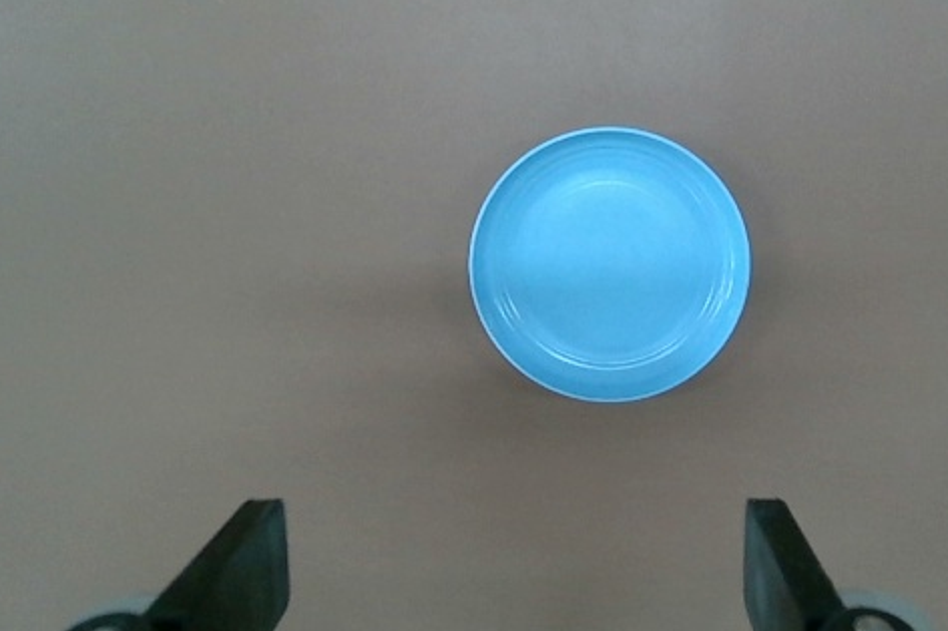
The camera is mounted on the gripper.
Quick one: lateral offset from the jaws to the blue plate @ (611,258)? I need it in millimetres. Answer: 42 mm to the right.
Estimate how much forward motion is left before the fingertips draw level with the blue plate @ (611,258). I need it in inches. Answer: 15.8 in.
